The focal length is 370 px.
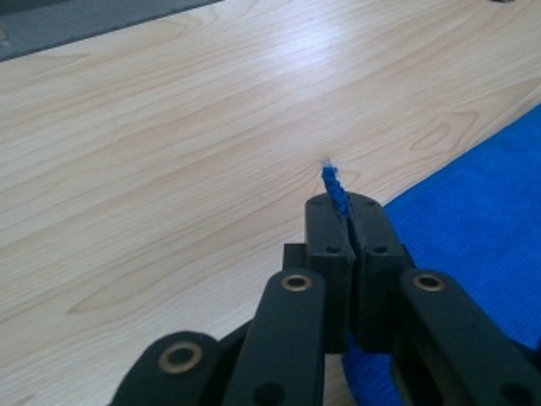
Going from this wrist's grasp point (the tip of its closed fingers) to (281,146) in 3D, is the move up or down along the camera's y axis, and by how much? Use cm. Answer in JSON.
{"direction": "up", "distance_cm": 4.1}

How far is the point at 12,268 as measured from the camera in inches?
7.03

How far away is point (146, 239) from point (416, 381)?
0.15 meters

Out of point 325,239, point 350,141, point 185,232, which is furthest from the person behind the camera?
point 350,141

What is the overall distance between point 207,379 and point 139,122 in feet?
0.65

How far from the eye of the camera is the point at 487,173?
0.20 metres

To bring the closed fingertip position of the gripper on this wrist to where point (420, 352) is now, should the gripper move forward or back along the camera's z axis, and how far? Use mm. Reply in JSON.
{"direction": "back", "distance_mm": 52}

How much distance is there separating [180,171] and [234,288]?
74mm

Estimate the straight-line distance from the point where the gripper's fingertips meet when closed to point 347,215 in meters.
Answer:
0.01

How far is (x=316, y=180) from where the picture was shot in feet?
0.67

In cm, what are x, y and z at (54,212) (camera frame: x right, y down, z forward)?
(-10.8, 0.5, 19.3)

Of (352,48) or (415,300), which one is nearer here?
(415,300)

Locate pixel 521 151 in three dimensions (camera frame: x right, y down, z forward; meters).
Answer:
(0.151, -0.031, 0.208)

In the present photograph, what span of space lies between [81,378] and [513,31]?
364mm

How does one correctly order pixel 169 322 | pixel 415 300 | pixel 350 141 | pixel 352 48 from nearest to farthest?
pixel 415 300 < pixel 169 322 < pixel 350 141 < pixel 352 48

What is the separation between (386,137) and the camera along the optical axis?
8.63 inches

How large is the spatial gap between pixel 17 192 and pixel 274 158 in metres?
0.13

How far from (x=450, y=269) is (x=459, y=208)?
0.120 feet

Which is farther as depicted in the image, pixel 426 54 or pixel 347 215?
pixel 426 54

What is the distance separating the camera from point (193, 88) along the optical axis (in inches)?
9.45

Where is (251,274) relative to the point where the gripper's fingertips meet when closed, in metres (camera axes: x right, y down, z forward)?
(-0.028, 0.027, 0.063)

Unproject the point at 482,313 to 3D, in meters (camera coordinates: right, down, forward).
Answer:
(0.036, 0.019, 0.060)

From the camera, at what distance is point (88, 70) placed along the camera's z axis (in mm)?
248

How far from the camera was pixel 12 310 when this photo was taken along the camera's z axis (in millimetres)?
168

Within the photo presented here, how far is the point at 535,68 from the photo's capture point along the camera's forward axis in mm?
255

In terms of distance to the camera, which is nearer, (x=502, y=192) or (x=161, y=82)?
(x=502, y=192)

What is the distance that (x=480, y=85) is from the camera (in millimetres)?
245
